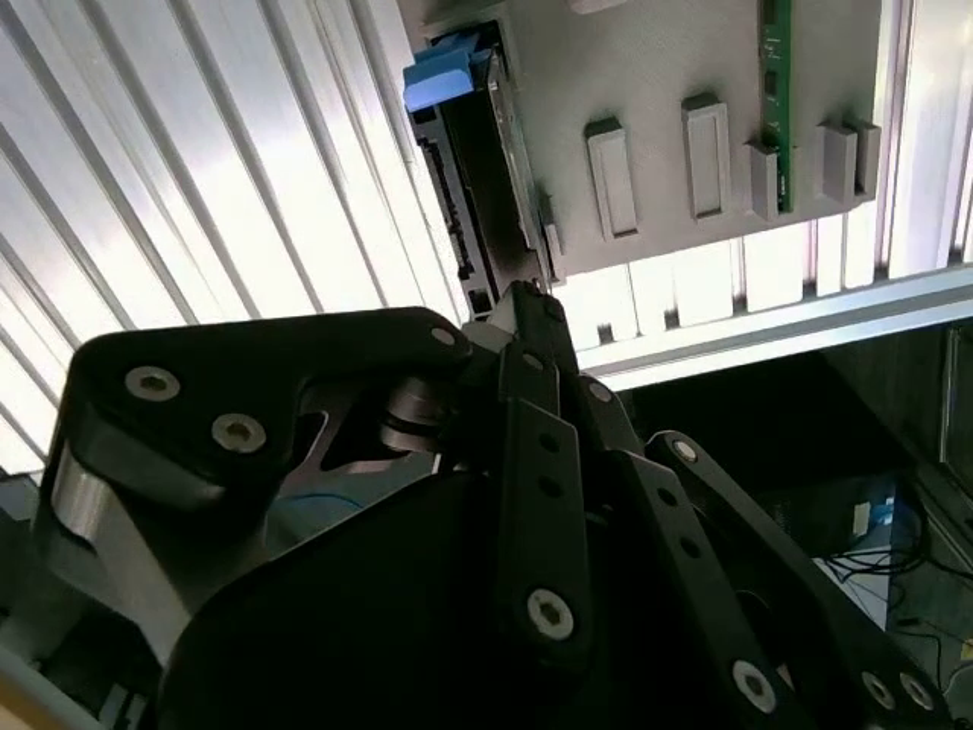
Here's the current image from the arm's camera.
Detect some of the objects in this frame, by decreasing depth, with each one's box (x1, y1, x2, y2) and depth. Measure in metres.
- gray fixture plate: [400, 0, 880, 274]; 0.275 m
- green circuit board: [759, 0, 792, 213]; 0.257 m

